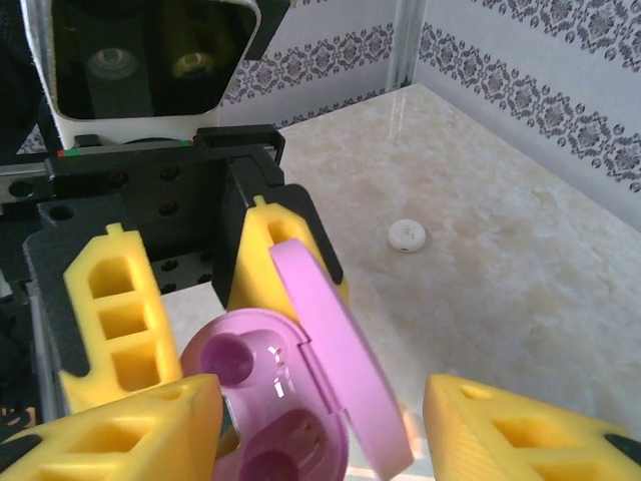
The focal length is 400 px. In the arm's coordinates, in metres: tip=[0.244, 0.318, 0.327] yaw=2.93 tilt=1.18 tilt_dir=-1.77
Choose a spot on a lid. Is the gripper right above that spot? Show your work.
Lid: pixel (353, 370)
Where the gripper would land: (323, 393)
Offset right in the picture ≈ 0.006 m
Offset up in the picture ≈ -0.002 m
Picture right, in the arm's axes = (cos(yaw), sin(yaw)) = (cos(2.93), sin(2.93)) = (-0.978, 0.210)
Picture up, in the arm's axes = (-sin(yaw), cos(yaw)) = (-0.210, -0.978)
Move = offset right × picture right + offset up × picture up = 0.006 × (-0.978, 0.210) + (-0.002) × (-0.210, -0.978) = (-0.005, 0.003) m
New position = tip + move = (0.244, 0.318) + (-0.005, 0.003) = (0.239, 0.321) m
Distance to move = √((-0.005)² + 0.003²) = 0.006 m
Lined up (within 0.02 m)? 0.006 < 0.02, so yes
